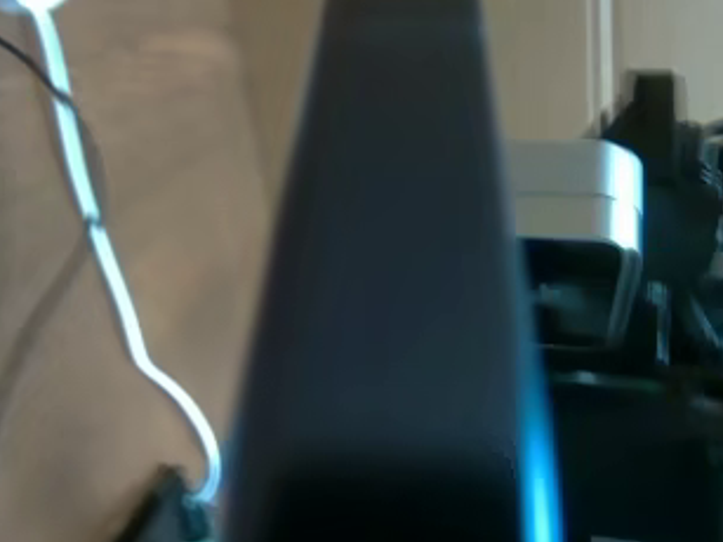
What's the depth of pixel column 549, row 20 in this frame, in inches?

34.9 in

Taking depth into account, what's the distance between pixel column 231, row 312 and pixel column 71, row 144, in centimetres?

32.7 cm

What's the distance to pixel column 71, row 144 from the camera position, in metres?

0.612 m

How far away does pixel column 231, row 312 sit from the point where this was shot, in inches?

35.1 in

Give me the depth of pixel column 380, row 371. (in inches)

2.1 in

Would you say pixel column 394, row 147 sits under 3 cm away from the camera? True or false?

False

